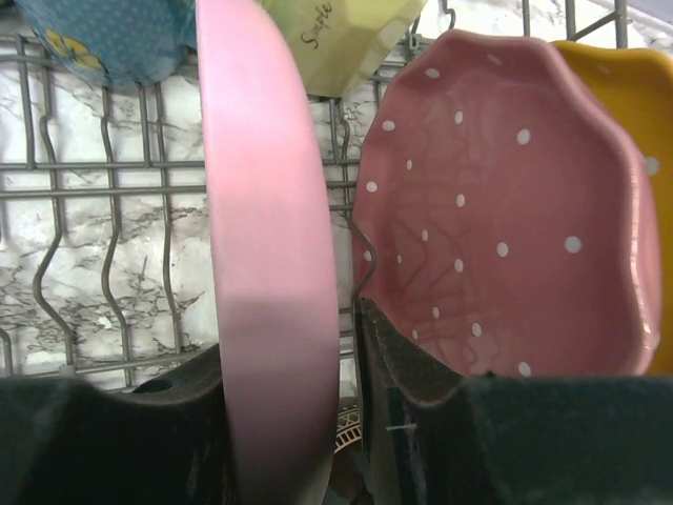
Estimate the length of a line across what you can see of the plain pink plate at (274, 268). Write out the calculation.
Physical size ≈ 2.3 cm
Edge pixels: (212, 255), (332, 246)
Size in pixels = √((332 − 212)² + (255 − 246)²) = 120 px
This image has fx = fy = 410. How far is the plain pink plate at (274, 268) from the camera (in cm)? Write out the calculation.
Distance = focal length × physical size / size in pixels = 410 × 2.3 / 120 = 7.9 cm
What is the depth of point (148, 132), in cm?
24.7
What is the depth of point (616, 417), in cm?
3.1
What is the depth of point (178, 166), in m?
0.248
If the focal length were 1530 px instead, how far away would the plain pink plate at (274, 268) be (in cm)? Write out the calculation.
Distance = focal length × physical size / size in pixels = 1530 × 2.3 / 120 = 29.3 cm
